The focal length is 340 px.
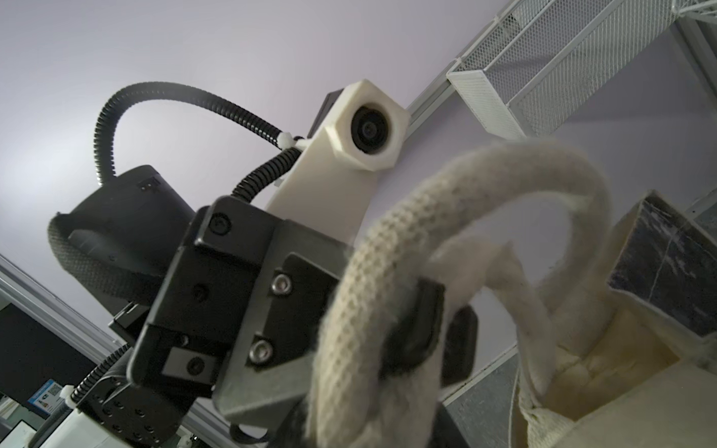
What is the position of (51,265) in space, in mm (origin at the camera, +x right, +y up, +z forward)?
(-547, -69, 620)

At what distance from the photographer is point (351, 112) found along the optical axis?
15.5cm

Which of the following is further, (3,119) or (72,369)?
(72,369)

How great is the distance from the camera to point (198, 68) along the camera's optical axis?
1.684 ft

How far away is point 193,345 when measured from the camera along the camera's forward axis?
0.126m

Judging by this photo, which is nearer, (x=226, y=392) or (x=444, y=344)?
(x=444, y=344)

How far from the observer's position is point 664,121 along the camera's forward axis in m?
0.511

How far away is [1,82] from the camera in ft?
1.748

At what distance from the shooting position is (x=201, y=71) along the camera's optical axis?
514 mm

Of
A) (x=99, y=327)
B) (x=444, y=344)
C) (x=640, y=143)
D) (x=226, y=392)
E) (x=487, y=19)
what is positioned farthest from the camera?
(x=99, y=327)

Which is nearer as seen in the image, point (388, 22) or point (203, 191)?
point (388, 22)

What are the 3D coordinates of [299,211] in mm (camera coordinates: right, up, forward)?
(-27, 6, 158)

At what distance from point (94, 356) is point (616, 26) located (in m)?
0.897

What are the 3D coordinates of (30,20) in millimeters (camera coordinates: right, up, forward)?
(-475, 275, 506)

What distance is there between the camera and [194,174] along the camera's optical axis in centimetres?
55.9

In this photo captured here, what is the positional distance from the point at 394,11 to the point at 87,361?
860 millimetres

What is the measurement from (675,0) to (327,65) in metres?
0.383

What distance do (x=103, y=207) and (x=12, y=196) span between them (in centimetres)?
61.5

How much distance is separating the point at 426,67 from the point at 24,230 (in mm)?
721

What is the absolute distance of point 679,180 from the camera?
0.535 metres

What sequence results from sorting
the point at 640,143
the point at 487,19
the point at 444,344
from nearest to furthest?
the point at 444,344
the point at 487,19
the point at 640,143

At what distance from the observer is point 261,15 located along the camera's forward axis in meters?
0.489

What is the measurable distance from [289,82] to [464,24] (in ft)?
0.862
